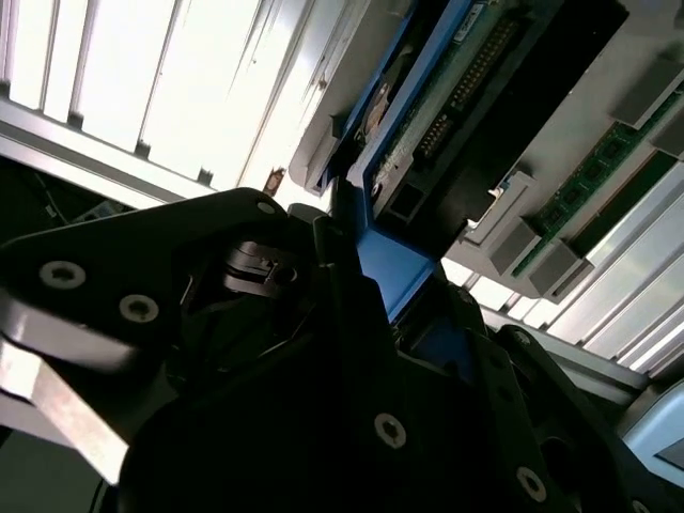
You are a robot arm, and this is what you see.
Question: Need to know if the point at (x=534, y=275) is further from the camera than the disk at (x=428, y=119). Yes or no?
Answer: Yes

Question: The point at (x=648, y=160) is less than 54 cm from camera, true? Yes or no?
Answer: Yes

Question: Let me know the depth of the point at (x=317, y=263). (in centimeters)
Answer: 10.8 cm

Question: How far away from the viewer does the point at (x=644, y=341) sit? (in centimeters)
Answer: 34.6 cm

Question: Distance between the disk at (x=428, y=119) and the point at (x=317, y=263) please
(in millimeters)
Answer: 49 mm

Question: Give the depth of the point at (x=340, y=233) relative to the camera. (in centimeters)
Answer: 12.3 cm

